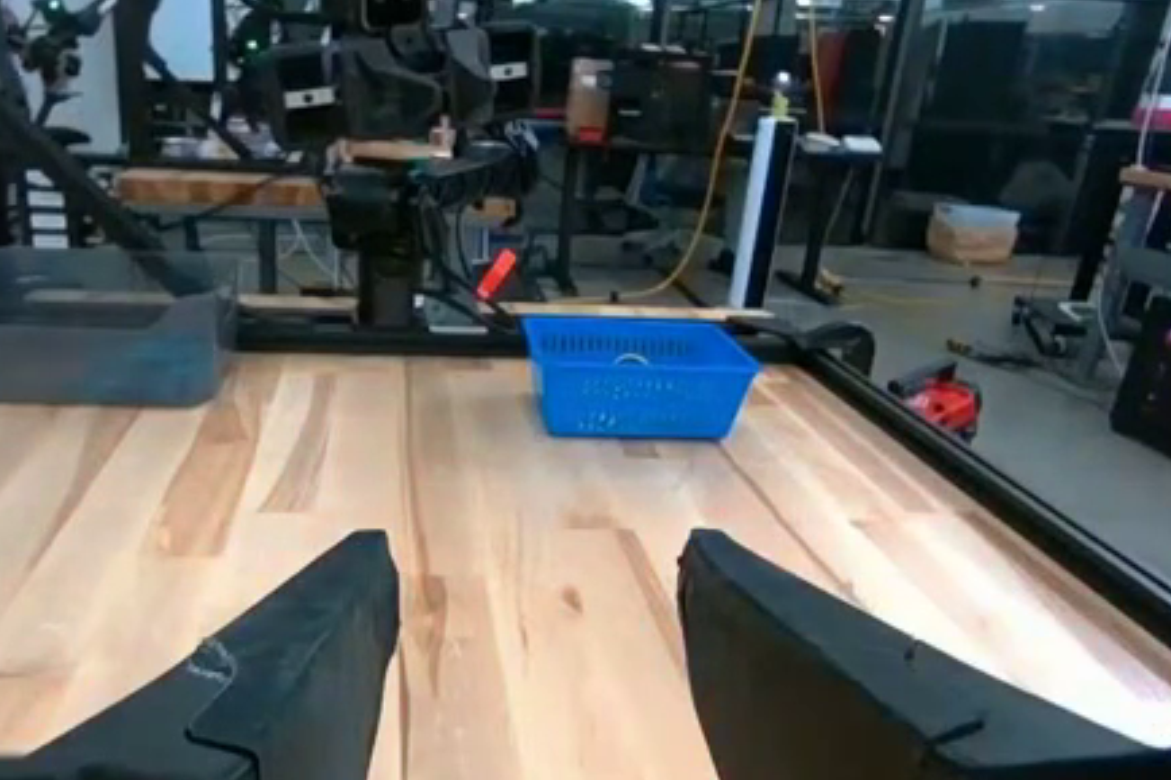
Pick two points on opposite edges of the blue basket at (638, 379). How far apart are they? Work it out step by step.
Physical size ≈ 14.3 cm
Edges: (534, 375), (750, 380)
Size in the image = √((750 − 534)² + (380 − 375)²) = 216 px
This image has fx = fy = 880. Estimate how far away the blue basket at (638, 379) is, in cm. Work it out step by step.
Depth = focal length × physical size ÷ size in the image = 880 × 14.3 ÷ 216 = 58.3 cm
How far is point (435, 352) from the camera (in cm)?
75.5
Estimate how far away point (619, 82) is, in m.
3.50
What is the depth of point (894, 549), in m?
0.48
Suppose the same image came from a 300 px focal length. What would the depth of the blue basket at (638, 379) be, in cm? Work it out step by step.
Depth = focal length × physical size ÷ size in the image = 300 × 14.3 ÷ 216 = 19.9 cm
